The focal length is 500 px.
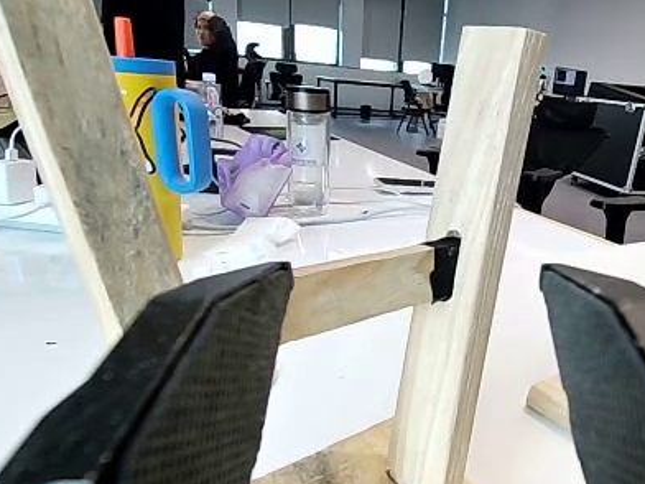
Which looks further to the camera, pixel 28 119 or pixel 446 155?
pixel 446 155

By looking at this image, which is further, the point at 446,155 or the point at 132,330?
the point at 446,155

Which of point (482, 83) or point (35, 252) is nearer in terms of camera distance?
point (482, 83)

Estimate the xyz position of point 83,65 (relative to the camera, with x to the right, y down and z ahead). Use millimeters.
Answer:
(-52, -40, 123)

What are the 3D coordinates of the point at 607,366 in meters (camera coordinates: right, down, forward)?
(0.041, 0.018, 0.066)

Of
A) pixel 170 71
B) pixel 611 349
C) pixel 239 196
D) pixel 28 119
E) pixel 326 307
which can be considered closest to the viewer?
pixel 611 349

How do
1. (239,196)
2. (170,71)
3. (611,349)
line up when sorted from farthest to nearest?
1. (239,196)
2. (170,71)
3. (611,349)

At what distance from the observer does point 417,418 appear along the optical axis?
229 millimetres

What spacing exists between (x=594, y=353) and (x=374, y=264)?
12.3 cm

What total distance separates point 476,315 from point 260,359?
14.5 cm

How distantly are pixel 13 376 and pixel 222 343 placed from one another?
1.194 feet

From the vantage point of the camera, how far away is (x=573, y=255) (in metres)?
0.61

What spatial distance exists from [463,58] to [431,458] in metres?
0.18

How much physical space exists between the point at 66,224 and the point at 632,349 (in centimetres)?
12.6

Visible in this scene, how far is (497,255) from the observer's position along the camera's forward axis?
0.21m

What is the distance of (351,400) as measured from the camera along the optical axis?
1.121 feet

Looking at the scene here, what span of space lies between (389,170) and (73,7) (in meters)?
1.07

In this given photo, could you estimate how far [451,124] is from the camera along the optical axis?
217mm

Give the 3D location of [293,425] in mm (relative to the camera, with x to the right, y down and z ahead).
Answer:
(-17, 116, 322)

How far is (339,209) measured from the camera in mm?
807

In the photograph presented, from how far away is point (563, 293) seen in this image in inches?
3.23

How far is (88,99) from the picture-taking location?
124mm

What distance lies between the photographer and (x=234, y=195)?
0.73 m
